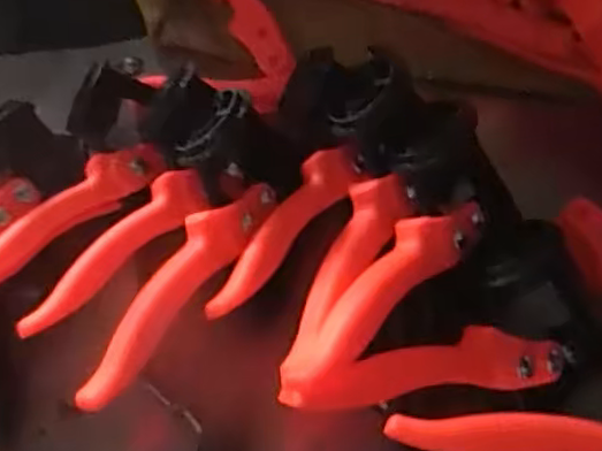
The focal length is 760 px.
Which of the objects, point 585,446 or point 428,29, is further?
point 428,29

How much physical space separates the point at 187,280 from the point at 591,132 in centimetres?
24.4

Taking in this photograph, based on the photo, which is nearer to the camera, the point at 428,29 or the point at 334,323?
the point at 334,323

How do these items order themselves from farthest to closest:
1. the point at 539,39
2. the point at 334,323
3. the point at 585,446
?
the point at 539,39
the point at 334,323
the point at 585,446

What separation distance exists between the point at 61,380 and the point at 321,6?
25.2 centimetres

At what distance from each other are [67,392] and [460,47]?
10.76 inches

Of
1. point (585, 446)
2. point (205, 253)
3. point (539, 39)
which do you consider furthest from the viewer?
point (539, 39)

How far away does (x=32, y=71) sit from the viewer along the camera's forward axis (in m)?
0.432

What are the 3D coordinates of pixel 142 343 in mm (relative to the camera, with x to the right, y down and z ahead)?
(-66, 49, 313)

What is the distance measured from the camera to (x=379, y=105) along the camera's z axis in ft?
1.102

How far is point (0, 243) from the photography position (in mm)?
332

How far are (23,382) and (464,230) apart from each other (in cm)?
21.1

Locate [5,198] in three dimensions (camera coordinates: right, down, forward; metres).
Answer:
(-0.136, -0.012, 0.345)

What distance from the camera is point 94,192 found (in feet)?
1.162

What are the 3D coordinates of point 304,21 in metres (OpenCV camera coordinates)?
(0.002, -0.120, 0.447)

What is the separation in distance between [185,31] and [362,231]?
0.177 metres

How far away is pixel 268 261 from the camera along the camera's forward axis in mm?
328

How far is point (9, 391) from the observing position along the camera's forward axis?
0.344 m

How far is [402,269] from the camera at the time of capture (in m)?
0.310

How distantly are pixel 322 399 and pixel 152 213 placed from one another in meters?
0.117

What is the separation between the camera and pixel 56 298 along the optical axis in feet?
1.046

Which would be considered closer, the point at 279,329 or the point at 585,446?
the point at 585,446

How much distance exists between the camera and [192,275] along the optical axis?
0.324m
